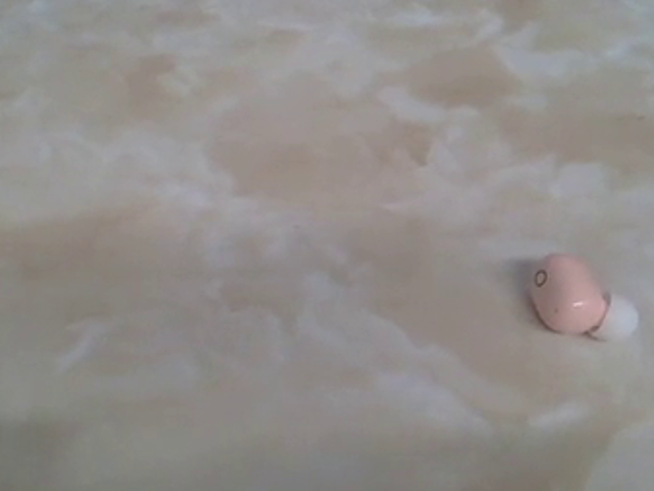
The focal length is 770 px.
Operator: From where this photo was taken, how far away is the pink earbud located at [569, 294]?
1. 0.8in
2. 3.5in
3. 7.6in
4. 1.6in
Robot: 3
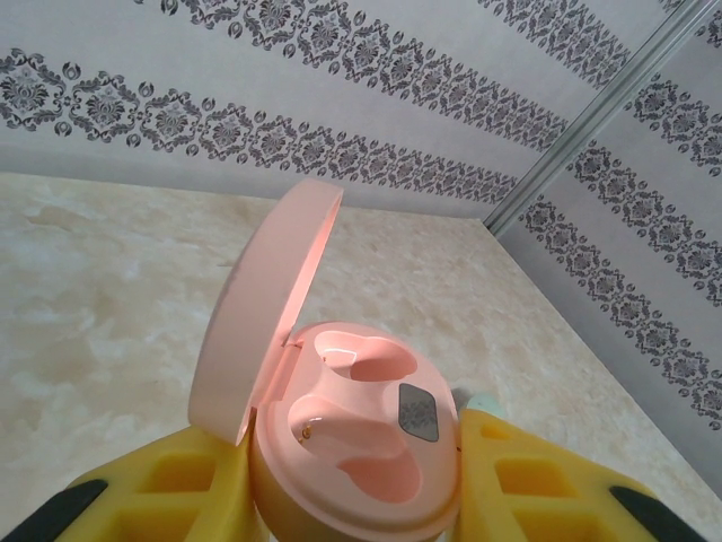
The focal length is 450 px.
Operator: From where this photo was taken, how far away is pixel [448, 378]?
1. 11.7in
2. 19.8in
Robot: 2
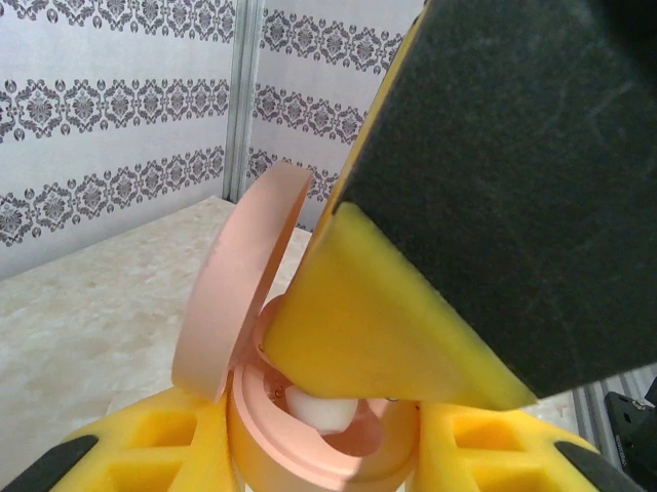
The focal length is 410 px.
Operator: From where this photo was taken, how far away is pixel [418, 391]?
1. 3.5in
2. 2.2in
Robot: 2
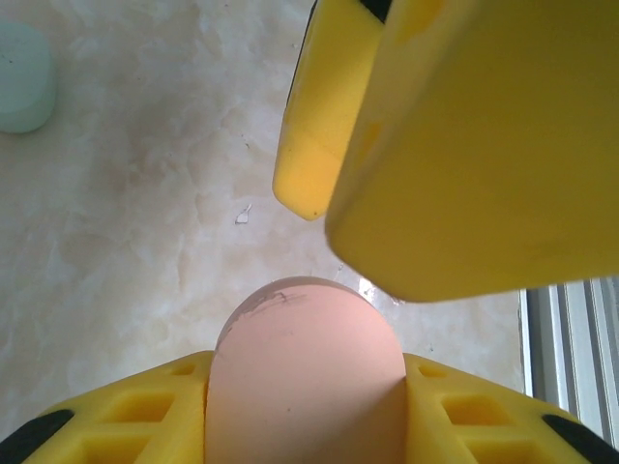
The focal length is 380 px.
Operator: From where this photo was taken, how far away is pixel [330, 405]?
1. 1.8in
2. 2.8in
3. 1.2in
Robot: 2
